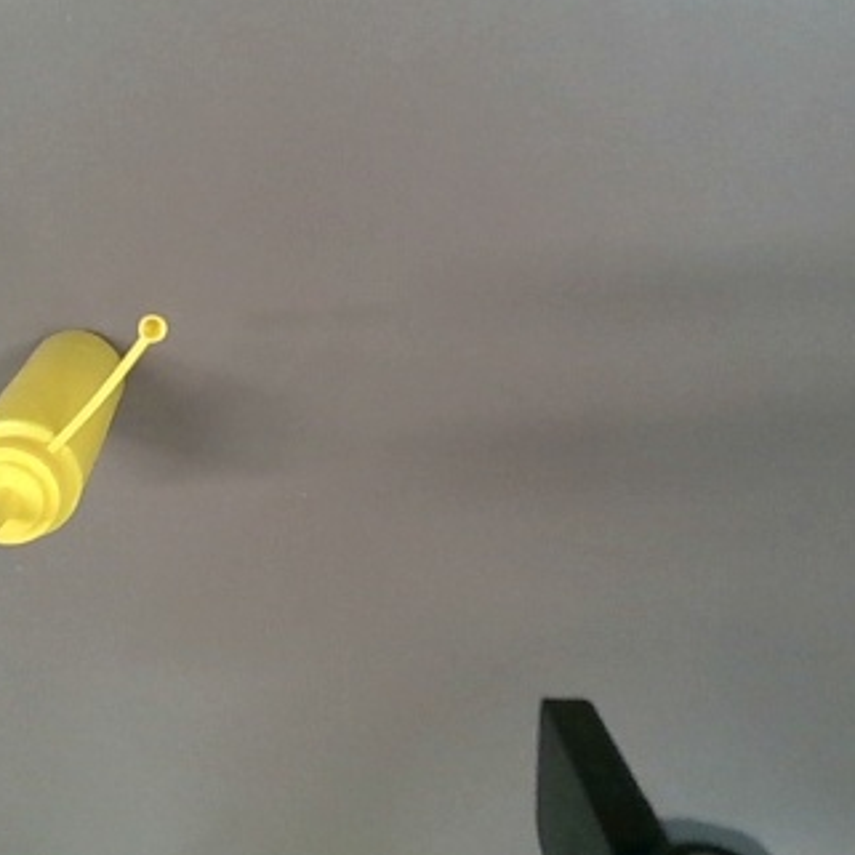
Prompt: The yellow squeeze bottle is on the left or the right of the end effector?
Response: Left.

